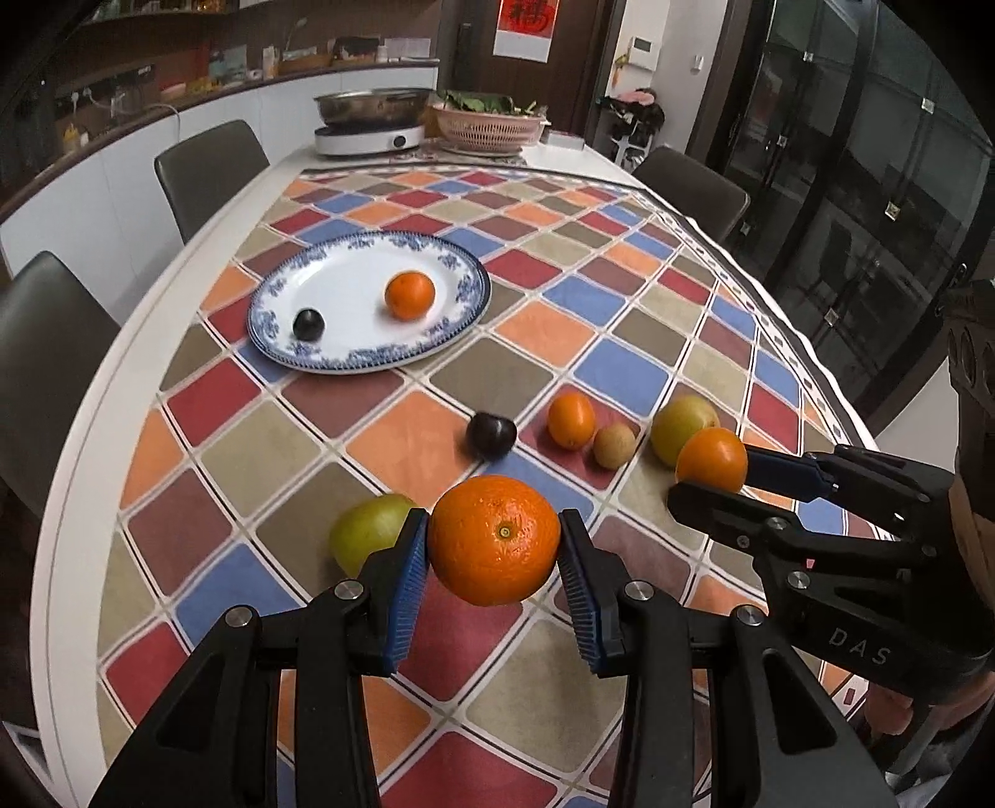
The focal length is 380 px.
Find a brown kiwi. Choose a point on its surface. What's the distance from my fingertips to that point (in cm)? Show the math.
Where the fingertips would meet: pixel (492, 522), depth ≈ 13.1 cm
Brown kiwi: pixel (613, 445), depth ≈ 22.3 cm
Ahead = object depth − fingertip depth = 22.3 − 13.1 = 9.2 cm
Right of the fingertips ≈ 7.3 cm
Down from the fingertips ≈ -2.1 cm
Straight-line distance = √(ahead² + right² + down²) = √(9.2² + 7.3² + (-2.1)²) = 11.9 cm
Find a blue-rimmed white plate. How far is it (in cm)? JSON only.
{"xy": [349, 291], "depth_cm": 31.1}
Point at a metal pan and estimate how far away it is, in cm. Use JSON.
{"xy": [373, 110], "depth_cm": 53.0}
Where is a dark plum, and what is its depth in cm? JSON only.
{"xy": [308, 324], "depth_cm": 25.5}
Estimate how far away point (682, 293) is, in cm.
39.8
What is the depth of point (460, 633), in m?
0.167
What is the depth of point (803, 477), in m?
0.123
